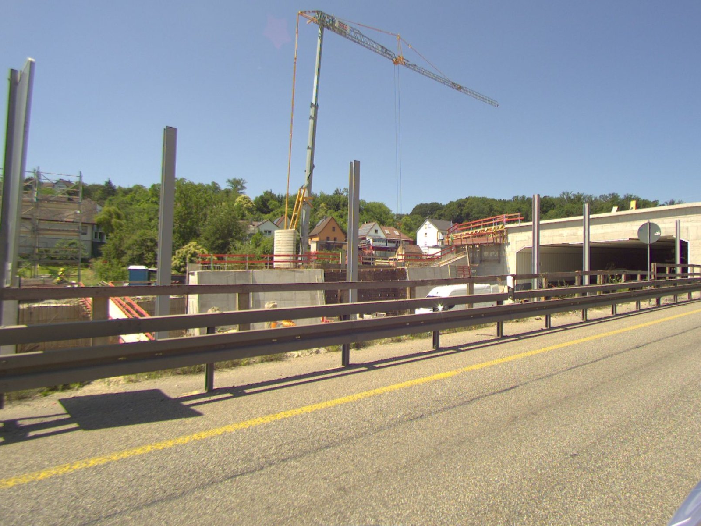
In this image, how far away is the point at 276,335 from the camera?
26.7 m

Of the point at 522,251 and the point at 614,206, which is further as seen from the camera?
the point at 522,251

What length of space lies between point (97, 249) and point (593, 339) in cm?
7909

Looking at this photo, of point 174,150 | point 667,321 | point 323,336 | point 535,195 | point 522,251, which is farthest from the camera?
point 522,251

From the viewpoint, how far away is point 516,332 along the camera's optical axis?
9.13 metres

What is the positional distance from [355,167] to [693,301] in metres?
13.9

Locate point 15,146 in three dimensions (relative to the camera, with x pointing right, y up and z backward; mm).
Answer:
(-3690, 1239, -4969)

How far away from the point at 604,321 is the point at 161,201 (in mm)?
10854

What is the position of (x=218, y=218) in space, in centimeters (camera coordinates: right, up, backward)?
(-2015, 649, -6769)

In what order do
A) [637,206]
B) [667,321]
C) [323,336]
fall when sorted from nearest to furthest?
[667,321], [323,336], [637,206]

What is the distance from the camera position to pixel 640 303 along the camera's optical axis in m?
15.2

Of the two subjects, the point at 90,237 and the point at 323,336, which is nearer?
the point at 323,336

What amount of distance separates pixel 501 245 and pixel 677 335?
40.9 meters

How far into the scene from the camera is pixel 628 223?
3780 cm

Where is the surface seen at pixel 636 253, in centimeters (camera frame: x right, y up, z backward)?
(4576, 149, -6727)

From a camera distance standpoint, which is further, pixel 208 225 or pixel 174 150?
pixel 208 225

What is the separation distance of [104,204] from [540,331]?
266 feet

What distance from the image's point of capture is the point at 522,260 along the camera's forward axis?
47.1m

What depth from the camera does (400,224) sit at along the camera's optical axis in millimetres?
57087

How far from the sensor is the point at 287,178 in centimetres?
4710

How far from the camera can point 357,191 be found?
12.3 m

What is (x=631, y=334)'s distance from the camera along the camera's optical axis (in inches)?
349

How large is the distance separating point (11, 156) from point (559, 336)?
9166 millimetres
